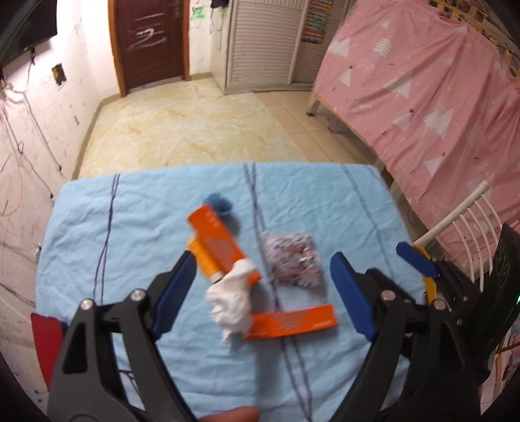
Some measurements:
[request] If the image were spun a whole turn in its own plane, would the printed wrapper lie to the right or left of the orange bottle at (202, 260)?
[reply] right
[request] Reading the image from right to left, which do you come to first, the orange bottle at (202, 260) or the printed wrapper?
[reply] the printed wrapper
